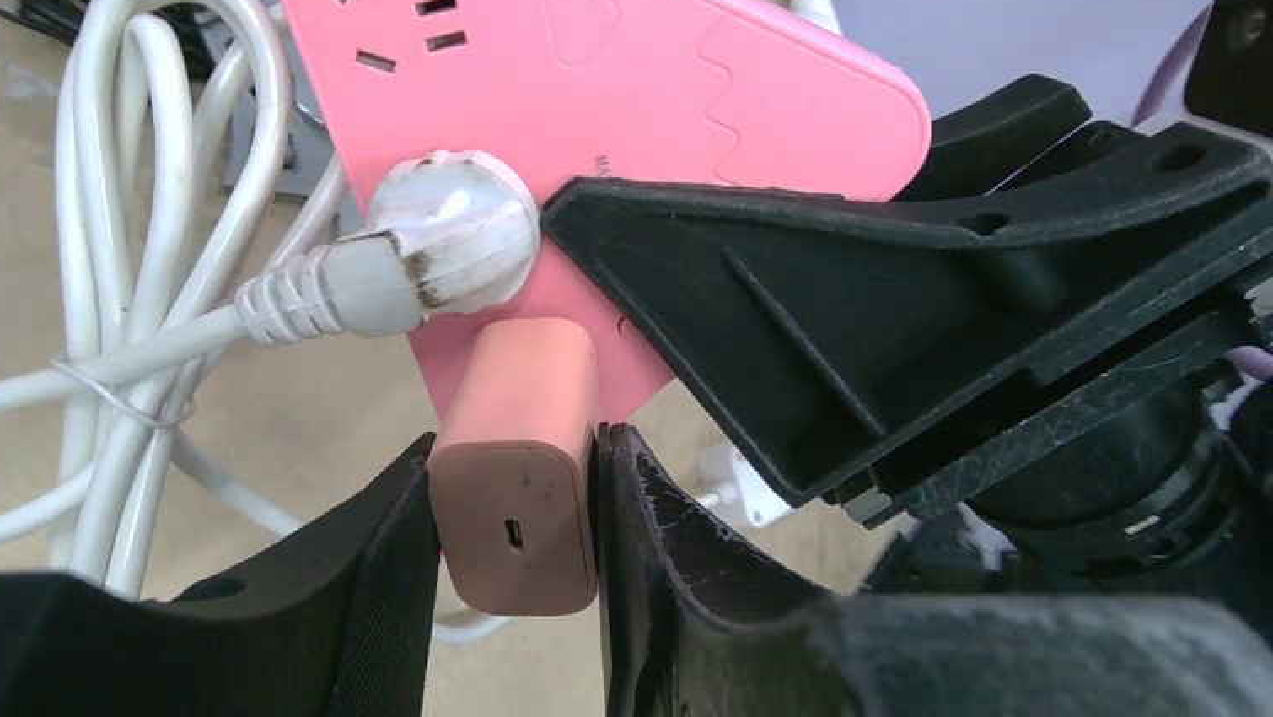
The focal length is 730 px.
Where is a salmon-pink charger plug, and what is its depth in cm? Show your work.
Pixel: (521, 397)
Edges: (510, 614), (513, 319)
Size in pixels = √((513 - 510)² + (614 - 319)²) = 295 px
Actual size ≈ 5.7 cm
Depth = focal length · actual size / size in pixels = 730 · 5.7 / 295 = 14.1 cm
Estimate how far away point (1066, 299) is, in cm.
12.7
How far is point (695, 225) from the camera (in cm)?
13.8
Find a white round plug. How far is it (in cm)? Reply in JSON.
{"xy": [451, 237], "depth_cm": 13.0}
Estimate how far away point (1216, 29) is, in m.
0.164
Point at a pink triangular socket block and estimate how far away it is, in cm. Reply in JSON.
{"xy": [602, 61], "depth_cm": 13.2}
